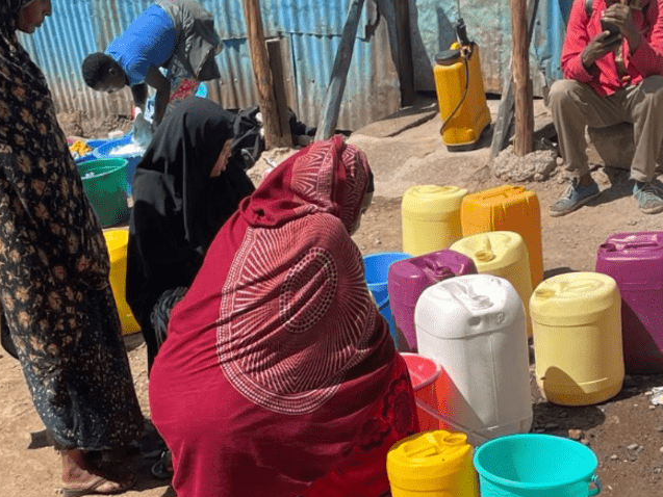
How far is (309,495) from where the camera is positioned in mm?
3500

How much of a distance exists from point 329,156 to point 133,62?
460 centimetres

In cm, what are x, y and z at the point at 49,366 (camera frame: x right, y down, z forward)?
(-105, 44, 382)

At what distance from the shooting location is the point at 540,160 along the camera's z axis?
22.1ft

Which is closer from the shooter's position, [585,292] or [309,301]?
[309,301]

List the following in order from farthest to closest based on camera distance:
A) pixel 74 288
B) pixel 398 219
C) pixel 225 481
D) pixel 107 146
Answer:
pixel 107 146, pixel 398 219, pixel 74 288, pixel 225 481

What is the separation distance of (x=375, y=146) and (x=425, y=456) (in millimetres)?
4909

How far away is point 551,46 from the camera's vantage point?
7.05 metres

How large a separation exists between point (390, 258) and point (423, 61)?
3659mm

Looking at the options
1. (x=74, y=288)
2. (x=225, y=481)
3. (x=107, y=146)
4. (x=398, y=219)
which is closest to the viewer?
(x=225, y=481)

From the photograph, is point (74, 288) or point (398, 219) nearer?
point (74, 288)

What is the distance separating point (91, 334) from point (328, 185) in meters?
1.19

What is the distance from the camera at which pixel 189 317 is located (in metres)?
3.39

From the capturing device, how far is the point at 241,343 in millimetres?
3244

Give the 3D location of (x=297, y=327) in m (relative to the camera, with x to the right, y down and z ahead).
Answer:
(-0.11, 0.25, 3.23)

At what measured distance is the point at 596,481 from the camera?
3172 millimetres

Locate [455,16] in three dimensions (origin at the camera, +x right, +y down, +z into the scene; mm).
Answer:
(928, -1743, 7625)

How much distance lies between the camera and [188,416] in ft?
10.6

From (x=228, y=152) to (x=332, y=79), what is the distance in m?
4.25

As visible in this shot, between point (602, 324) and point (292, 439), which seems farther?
point (602, 324)

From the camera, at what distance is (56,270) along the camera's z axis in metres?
3.76

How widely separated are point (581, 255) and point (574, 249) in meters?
0.12

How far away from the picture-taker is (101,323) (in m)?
3.95
